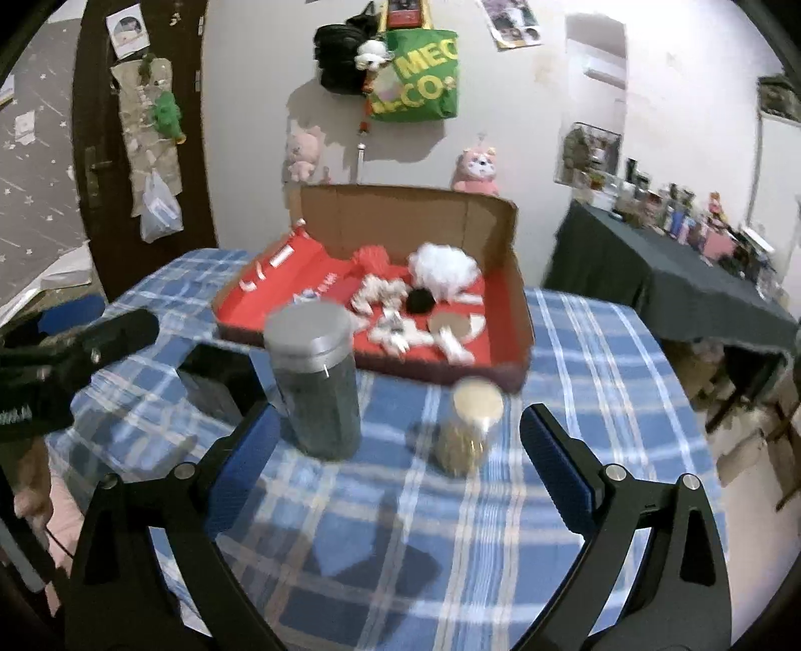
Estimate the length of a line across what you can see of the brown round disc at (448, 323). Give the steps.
Actual span ~ 5.4 cm
Edges: (429, 319), (470, 329)
Apparent span = sqrt((470 - 429)**2 + (329 - 319)**2) = 42 px
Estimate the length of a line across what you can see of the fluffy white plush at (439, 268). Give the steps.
Actual span ~ 8.8 cm
Edges: (415, 253), (467, 287)
Apparent span = sqrt((467 - 415)**2 + (287 - 253)**2) = 62 px
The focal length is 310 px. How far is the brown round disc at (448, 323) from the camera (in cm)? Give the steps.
Distance from the camera = focal length * actual span / apparent span = 310 * 5.4 / 42 = 39.9 cm
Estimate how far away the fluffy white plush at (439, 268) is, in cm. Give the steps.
Distance from the camera = focal length * actual span / apparent span = 310 * 8.8 / 62 = 44.0 cm
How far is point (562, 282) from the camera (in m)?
1.186
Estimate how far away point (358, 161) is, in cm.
116.4
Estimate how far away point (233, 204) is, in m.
1.458
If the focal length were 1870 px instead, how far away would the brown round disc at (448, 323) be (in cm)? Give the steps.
Distance from the camera = focal length * actual span / apparent span = 1870 * 5.4 / 42 = 240.4 cm
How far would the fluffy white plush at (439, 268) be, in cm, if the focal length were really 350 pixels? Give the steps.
Distance from the camera = focal length * actual span / apparent span = 350 * 8.8 / 62 = 49.7 cm
